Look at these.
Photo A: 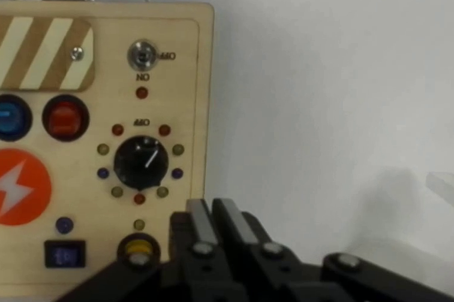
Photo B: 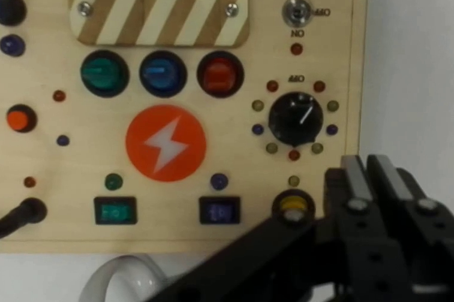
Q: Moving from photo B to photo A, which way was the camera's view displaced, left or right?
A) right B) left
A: A
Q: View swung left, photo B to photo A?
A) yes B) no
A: B
